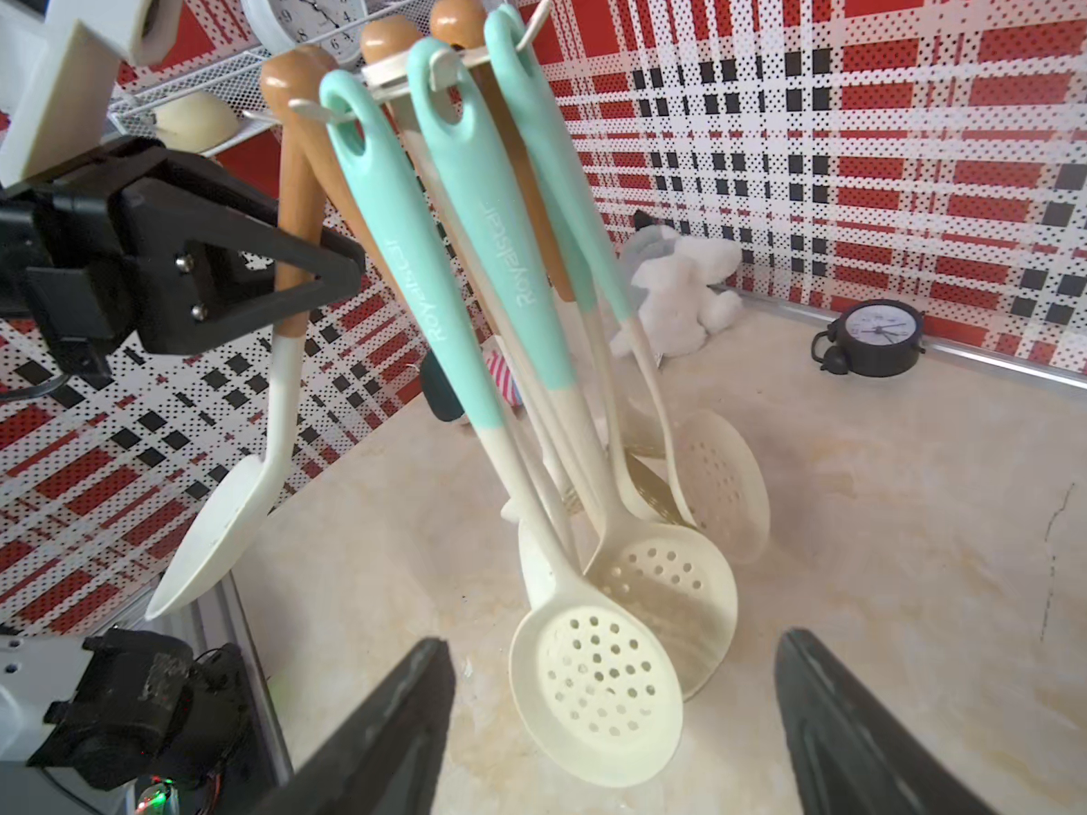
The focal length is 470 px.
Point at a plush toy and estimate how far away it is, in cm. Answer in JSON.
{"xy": [671, 265], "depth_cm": 58.3}
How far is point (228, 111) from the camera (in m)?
0.473
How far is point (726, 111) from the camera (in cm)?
58.3
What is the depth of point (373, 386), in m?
0.764
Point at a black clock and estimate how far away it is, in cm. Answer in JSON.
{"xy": [874, 334], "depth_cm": 53.5}
